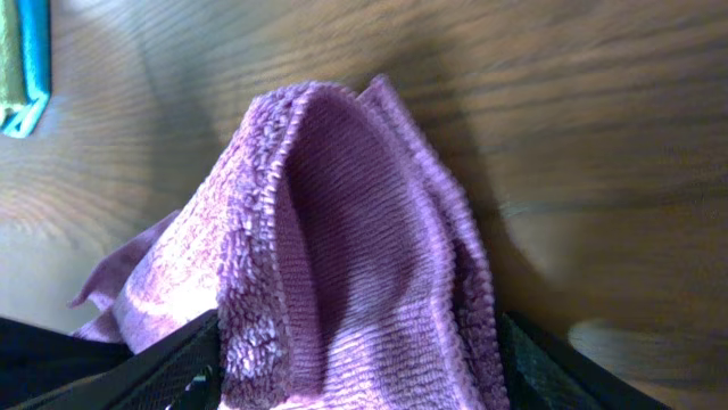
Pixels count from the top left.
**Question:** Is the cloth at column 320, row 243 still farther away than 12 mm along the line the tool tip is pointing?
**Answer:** Yep

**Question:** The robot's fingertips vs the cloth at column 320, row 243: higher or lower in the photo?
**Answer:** Lower

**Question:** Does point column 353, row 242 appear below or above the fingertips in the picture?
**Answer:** Above

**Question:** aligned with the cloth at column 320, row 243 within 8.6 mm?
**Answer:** Nope

